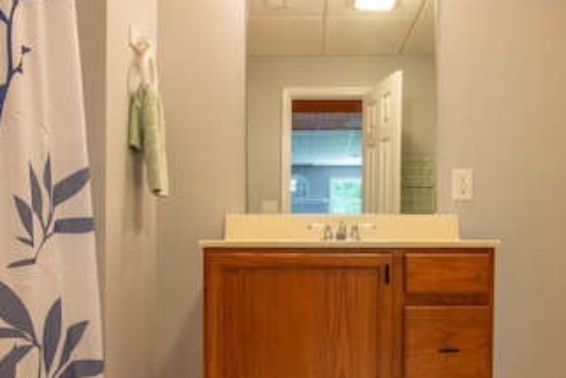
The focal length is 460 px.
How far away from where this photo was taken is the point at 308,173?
1.92 m

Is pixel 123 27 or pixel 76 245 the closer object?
pixel 76 245

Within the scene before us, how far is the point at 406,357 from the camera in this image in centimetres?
136

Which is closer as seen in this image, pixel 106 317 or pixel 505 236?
pixel 106 317

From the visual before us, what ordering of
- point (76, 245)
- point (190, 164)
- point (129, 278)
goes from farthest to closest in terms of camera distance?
point (190, 164) → point (129, 278) → point (76, 245)

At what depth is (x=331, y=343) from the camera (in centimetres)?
139

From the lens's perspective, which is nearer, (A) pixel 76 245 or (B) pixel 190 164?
(A) pixel 76 245

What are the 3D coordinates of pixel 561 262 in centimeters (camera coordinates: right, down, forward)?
(114, 30, 178)

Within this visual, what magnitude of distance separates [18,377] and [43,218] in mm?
370

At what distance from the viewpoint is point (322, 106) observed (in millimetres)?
1968

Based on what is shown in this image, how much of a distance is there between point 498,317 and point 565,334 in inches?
11.1

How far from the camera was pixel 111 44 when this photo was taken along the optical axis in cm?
157

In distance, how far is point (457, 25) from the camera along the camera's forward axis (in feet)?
6.28

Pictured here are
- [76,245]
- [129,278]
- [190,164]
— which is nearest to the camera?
[76,245]

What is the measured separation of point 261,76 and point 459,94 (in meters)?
0.81

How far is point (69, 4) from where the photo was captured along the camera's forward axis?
4.36ft

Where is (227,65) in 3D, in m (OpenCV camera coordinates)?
(-0.21, -0.49, 1.98)

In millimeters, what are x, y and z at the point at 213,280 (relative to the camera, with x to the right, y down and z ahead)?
(-210, 291, 1437)

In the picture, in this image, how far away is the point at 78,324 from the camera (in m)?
1.23

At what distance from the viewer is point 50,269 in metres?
1.17

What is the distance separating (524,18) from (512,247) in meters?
0.93

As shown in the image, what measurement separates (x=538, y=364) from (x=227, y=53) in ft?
5.89

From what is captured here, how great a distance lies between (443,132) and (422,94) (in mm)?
181
